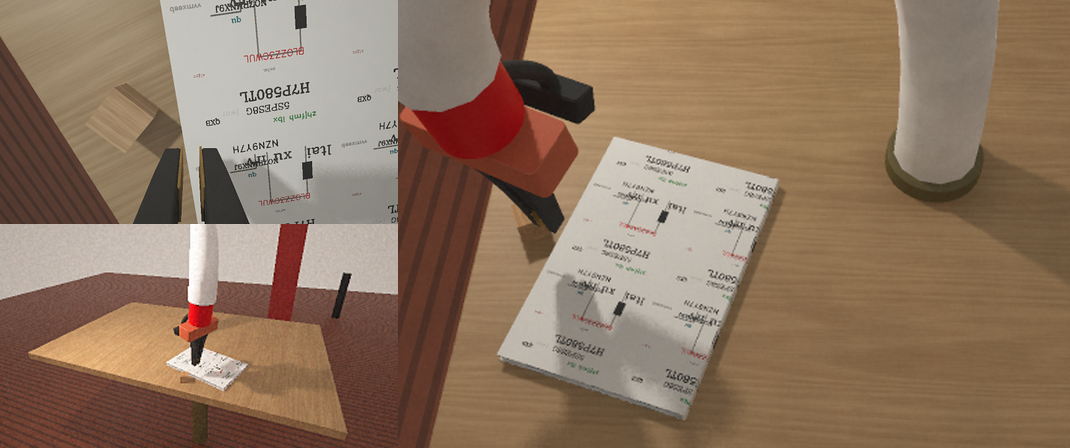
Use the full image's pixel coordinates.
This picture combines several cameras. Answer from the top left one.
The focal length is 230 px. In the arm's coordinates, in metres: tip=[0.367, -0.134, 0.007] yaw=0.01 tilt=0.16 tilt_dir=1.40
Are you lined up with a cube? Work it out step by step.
Cube: at (122, 116)
Where the gripper would land: (189, 133)
Offset right in the image: about -0.038 m
Offset up in the image: about 0.015 m
Image right, in the arm's axes = (cos(yaw), sin(yaw)) = (cos(0.01), sin(0.01)) = (1.000, 0.010)
Image up, in the arm's axes = (-sin(yaw), cos(yaw)) = (-0.010, 1.000)
Move = offset right * image right + offset up * image up = -0.038 * (1.000, 0.010) + 0.015 * (-0.010, 1.000) = (-0.038, 0.015) m
Goal = tip + move = (0.367, -0.134) + (-0.038, 0.015) = (0.329, -0.119) m
Length of the move = sqrt((-0.038)^2 + 0.015^2) = 0.041 m
Lined up (within 0.02 m)? 0.041 >= 0.02, so no
